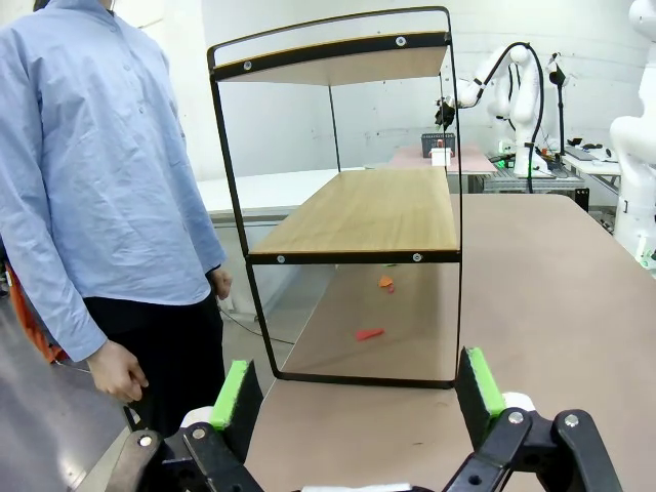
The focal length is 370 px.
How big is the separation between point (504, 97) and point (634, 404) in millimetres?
2505

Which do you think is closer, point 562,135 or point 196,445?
point 196,445

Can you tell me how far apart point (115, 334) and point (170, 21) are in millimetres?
1844

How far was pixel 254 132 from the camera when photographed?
7.103 ft

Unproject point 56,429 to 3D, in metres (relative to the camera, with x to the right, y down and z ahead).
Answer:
(-1.344, 0.795, 1.292)

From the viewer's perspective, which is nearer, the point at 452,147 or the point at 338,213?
the point at 338,213

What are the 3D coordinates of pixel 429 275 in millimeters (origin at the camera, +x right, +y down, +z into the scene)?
(160, 17, 614)

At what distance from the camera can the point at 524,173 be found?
5.644ft

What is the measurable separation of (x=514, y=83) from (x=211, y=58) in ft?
8.822

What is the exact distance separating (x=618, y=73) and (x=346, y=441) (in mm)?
4037

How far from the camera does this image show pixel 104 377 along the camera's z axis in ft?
1.486

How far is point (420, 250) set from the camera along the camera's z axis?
314mm

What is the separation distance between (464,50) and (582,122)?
1315 mm

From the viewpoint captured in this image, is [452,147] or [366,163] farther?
[366,163]

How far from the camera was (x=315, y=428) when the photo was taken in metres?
0.343

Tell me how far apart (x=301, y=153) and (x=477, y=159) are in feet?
4.714

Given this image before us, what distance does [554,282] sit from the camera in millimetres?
527

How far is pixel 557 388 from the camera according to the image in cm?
33.3

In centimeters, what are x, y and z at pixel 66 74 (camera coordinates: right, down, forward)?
(-37.3, -26.4, 36.4)

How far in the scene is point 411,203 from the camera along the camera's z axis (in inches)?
17.53

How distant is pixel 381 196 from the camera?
0.490 m

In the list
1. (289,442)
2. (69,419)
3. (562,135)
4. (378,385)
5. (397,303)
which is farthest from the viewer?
(562,135)

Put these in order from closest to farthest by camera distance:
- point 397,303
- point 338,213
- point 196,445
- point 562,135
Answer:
1. point 196,445
2. point 338,213
3. point 397,303
4. point 562,135
